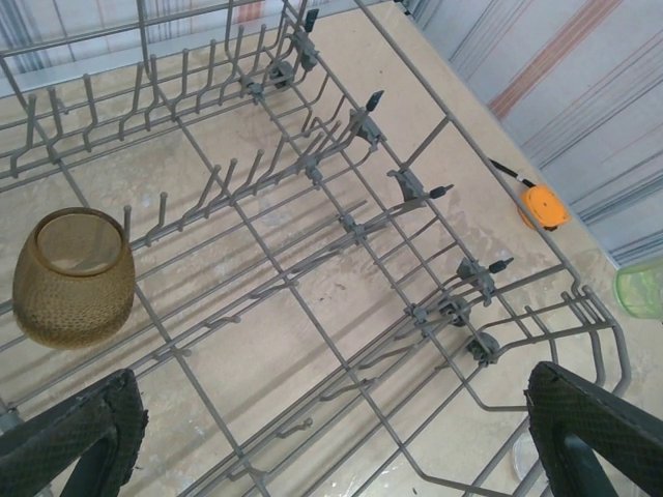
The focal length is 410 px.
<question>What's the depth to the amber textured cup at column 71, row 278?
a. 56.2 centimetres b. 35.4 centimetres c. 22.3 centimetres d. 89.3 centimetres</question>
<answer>c. 22.3 centimetres</answer>
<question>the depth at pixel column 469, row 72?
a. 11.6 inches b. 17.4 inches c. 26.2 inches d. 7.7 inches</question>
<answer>c. 26.2 inches</answer>
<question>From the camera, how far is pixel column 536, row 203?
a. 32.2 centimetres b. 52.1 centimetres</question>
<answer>b. 52.1 centimetres</answer>
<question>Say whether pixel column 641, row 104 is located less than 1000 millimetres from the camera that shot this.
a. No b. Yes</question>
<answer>b. Yes</answer>
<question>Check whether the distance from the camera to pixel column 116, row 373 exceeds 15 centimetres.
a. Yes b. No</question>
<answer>b. No</answer>
